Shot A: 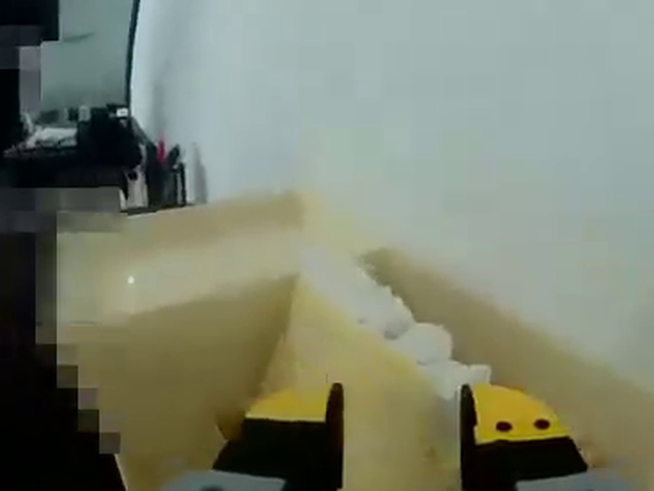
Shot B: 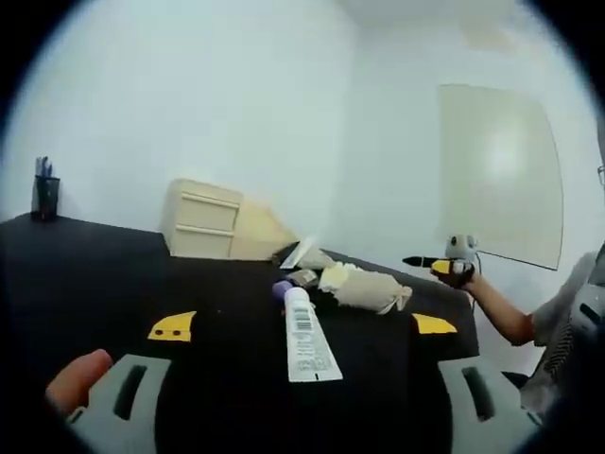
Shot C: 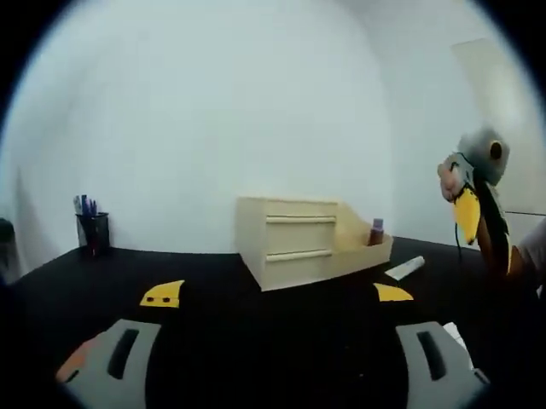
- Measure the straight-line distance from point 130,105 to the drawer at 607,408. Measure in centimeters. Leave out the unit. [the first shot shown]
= 270.9
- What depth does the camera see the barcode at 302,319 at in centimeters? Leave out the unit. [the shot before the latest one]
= 17.6
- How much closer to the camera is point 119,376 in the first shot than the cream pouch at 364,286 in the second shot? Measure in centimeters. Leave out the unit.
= 11.5
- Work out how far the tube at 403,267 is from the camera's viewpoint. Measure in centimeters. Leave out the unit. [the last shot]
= 30.6
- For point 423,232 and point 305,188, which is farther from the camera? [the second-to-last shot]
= point 305,188
